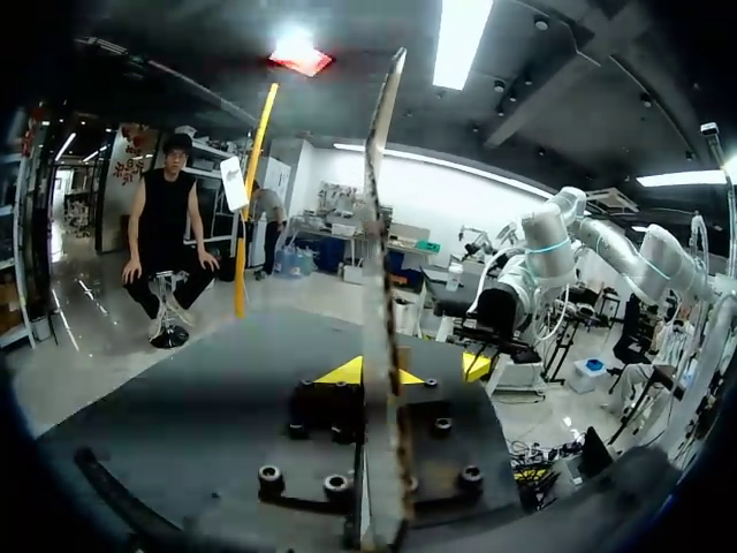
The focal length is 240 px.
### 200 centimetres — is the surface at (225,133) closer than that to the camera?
No.

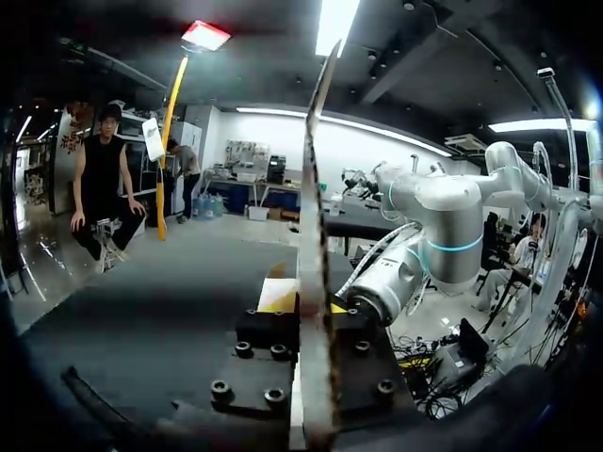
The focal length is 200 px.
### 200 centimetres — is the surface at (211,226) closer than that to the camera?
No.

